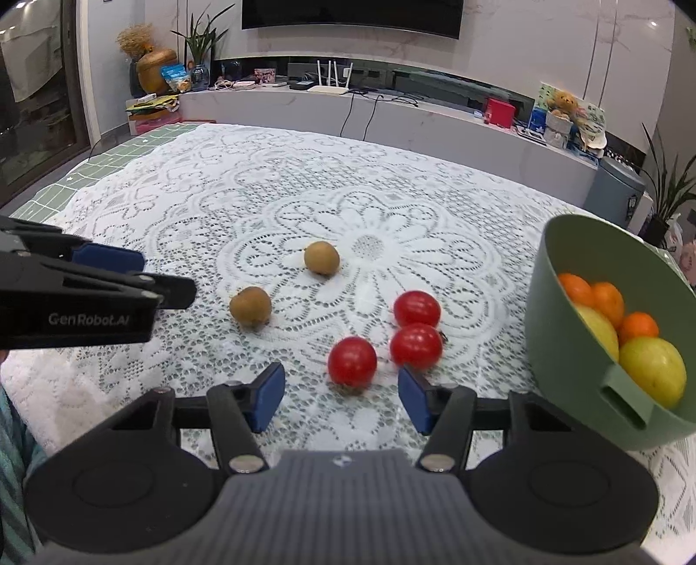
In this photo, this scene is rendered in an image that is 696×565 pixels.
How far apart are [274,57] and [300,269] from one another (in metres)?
1.97

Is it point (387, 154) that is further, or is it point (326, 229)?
point (387, 154)

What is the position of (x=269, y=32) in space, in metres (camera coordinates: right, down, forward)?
(-0.431, -1.535, 1.426)

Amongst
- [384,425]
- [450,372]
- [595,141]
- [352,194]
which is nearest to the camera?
[384,425]

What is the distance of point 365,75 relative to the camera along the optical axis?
1.46 meters

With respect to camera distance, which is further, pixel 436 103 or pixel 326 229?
pixel 436 103

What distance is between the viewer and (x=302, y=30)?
1.37 metres

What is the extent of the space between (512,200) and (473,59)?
1.38 m

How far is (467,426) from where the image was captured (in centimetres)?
7.1

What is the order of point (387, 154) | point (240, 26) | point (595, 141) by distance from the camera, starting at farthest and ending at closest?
point (240, 26) → point (595, 141) → point (387, 154)

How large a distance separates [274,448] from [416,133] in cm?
151.8

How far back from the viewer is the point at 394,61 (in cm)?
137.5

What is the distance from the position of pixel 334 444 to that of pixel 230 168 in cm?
38.0

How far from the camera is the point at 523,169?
4.167ft

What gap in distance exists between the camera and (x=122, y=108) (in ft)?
6.21

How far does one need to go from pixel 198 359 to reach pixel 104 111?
2822 millimetres

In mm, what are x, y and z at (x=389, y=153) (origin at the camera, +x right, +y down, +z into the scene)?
(74, -222, 480)

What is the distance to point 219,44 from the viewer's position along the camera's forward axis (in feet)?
5.08

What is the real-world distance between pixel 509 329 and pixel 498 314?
16 mm

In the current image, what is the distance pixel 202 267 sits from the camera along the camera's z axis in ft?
0.84

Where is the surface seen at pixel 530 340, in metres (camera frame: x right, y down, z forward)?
(0.120, 0.031, 0.183)

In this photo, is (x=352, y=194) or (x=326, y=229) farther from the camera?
(x=352, y=194)

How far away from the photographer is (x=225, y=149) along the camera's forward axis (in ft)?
1.52
